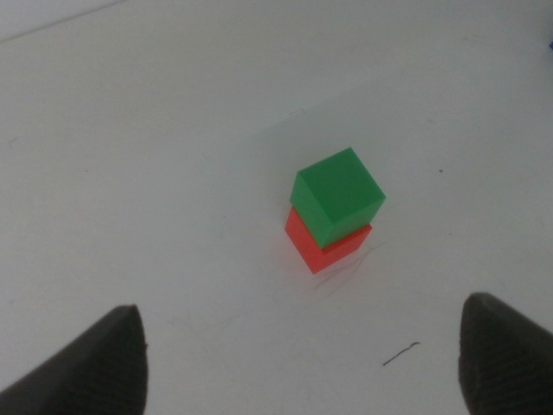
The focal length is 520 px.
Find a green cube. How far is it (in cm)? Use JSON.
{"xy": [338, 196], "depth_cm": 37.9}
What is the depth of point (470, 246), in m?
0.49
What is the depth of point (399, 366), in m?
0.44
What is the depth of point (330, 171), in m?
0.39
